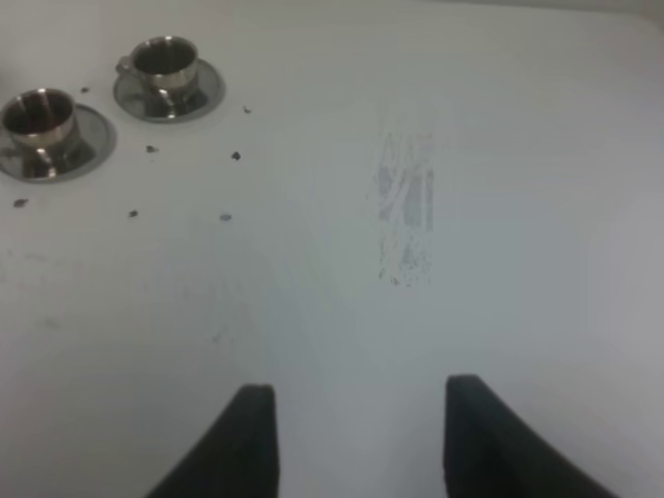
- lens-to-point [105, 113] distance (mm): 557
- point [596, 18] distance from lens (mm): 680
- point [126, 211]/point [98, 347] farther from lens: point [126, 211]
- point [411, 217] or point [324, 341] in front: point [324, 341]
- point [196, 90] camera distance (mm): 565
